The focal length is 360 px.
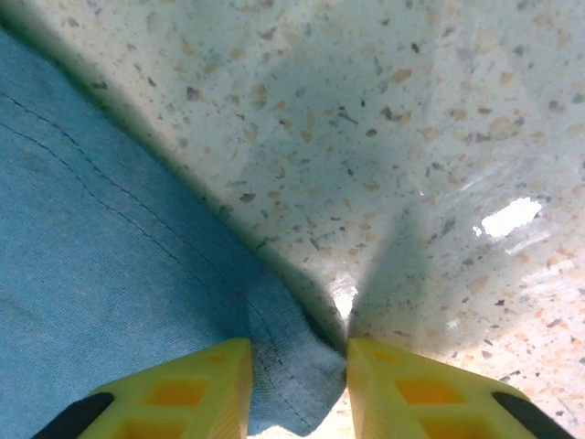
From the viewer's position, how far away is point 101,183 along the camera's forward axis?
0.08 m

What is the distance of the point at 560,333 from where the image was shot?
84 millimetres

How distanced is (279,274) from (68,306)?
0.200 feet

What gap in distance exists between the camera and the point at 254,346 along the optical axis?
91 millimetres

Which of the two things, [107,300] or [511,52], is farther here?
[107,300]

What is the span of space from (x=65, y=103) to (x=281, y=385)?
0.09 meters

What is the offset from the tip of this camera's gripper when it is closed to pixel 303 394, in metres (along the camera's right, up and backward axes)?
(0.001, -0.011, -0.002)

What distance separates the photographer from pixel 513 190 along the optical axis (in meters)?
0.07

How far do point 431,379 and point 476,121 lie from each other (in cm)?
5.1

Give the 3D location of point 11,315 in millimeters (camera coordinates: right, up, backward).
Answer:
(-83, -27, -103)

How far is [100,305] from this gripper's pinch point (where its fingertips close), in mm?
56

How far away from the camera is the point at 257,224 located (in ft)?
0.28

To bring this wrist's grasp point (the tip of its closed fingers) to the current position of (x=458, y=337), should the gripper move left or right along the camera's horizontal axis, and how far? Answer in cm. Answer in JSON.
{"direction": "right", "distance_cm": 4.0}

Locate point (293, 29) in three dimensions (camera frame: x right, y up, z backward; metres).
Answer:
(0.000, 0.036, -0.066)

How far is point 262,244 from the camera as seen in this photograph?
86 mm

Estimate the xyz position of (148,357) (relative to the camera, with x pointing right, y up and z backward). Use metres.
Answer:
(-0.041, -0.038, -0.101)

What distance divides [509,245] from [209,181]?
0.07 m

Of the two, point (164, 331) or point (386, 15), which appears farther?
point (164, 331)

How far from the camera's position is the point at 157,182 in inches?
3.23

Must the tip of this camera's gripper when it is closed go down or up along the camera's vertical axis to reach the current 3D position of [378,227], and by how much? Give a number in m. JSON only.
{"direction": "up", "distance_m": 0.034}

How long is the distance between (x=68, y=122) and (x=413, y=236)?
0.08 m

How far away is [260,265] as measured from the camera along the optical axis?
3.41 inches

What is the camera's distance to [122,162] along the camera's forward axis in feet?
0.27

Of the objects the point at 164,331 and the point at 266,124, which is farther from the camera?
the point at 164,331

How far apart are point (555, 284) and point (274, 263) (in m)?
0.06
